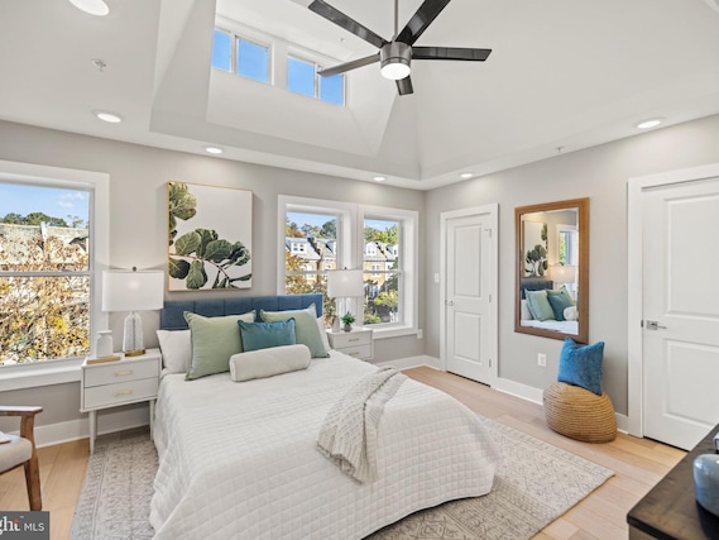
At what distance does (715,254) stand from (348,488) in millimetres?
2943

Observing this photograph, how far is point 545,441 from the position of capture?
9.29 feet

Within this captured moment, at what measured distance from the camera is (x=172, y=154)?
3.33m

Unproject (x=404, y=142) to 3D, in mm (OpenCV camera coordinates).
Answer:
(509, -1420, 4053)

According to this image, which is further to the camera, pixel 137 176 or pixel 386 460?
pixel 137 176

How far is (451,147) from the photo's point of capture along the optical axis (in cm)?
389

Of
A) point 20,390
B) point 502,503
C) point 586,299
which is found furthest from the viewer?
point 586,299

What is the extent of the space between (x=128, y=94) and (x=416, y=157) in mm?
2862

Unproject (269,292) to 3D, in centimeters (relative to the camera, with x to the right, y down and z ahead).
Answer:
(-93, 24, 381)

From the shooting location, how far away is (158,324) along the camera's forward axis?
323 centimetres

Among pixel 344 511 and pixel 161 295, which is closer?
pixel 344 511

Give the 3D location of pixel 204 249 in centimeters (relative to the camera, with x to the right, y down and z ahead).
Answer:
(-143, -19, 340)

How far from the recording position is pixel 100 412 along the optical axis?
9.87 feet

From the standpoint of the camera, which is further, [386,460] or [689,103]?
[689,103]

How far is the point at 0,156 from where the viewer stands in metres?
2.70

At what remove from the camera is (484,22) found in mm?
2621

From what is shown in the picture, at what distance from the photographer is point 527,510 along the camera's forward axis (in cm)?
204

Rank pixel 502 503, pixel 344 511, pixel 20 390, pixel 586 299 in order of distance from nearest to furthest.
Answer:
1. pixel 344 511
2. pixel 502 503
3. pixel 20 390
4. pixel 586 299

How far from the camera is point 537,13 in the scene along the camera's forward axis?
2432mm

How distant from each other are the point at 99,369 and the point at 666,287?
4263mm

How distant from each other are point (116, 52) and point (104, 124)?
2.74 feet

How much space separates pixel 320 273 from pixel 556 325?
8.24 feet

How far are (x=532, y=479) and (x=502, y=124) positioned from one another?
2.89 meters
